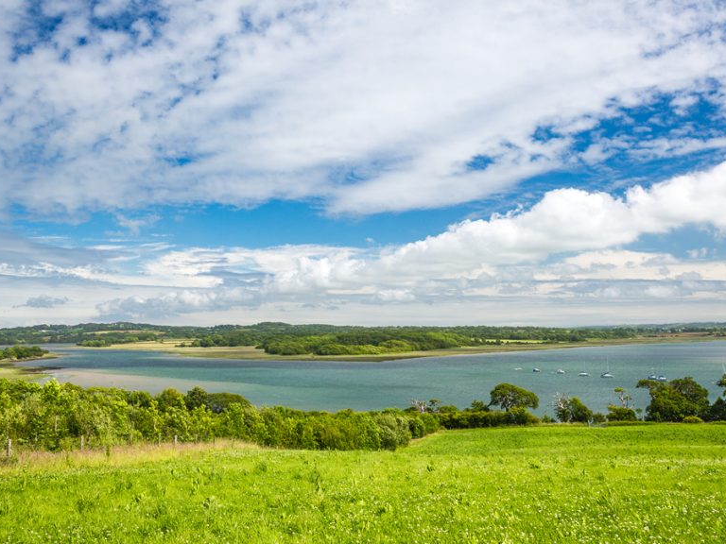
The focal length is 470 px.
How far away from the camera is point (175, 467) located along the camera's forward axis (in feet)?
54.8

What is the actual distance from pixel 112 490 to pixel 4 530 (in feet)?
9.73

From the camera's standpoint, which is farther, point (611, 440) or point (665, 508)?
point (611, 440)

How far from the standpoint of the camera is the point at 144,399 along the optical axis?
79442mm

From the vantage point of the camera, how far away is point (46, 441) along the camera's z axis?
38.8 meters

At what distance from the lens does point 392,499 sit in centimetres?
1207

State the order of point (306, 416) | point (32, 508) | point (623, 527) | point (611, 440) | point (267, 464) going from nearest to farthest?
point (623, 527) → point (32, 508) → point (267, 464) → point (611, 440) → point (306, 416)

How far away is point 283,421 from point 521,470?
1617 inches

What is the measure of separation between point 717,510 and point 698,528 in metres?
1.48

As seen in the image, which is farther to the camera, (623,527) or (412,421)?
(412,421)

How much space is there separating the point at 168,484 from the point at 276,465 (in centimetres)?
452

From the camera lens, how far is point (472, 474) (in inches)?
606

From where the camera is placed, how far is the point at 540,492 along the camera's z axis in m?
12.5

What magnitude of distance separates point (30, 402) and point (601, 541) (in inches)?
1862

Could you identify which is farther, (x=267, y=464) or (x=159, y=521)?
(x=267, y=464)

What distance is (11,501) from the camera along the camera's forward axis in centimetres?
1168

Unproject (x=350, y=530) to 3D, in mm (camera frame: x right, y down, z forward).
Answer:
(-239, 5411, 9813)

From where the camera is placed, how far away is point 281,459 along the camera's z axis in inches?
776

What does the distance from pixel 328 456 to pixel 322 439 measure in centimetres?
3449

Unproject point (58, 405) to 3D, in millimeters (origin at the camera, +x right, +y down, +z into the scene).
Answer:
(-23350, 10397, 37970)

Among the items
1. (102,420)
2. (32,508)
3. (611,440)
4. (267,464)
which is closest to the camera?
(32,508)

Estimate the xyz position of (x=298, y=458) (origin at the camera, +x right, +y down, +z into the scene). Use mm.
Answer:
(-2704, 8014, 20265)

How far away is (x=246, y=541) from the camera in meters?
9.20
